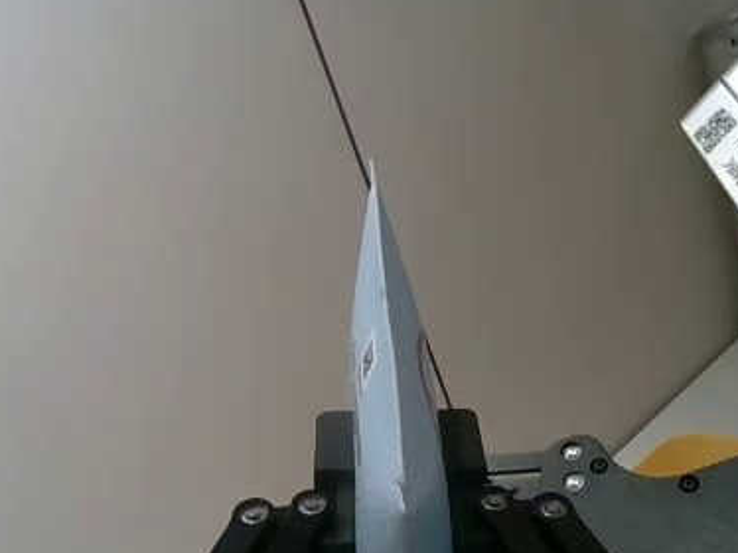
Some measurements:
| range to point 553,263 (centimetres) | 71.5 |
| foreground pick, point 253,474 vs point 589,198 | point 253,474 |
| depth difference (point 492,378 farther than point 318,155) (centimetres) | 12.6 |
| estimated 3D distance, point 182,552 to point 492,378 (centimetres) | 30.7 |
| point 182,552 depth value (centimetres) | 52.5 |
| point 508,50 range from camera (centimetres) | 65.7 |
